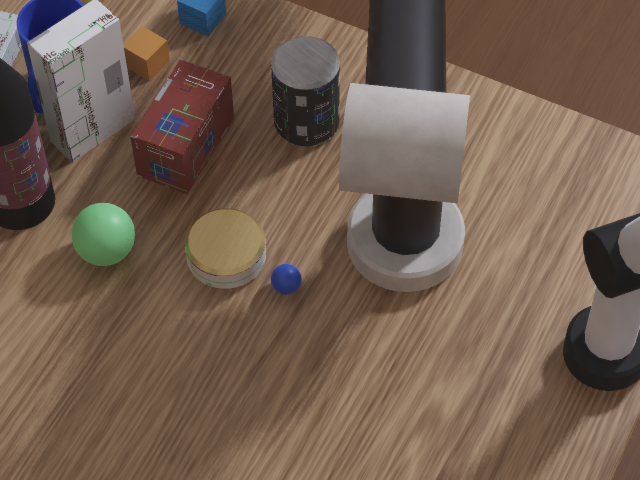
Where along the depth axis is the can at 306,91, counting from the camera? roughly 1.74m
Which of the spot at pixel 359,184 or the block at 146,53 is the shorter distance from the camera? the spot at pixel 359,184
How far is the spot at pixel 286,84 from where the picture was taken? roughly 1.74m
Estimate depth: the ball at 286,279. roughly 1.69m
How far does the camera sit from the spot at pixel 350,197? roughly 1.79m
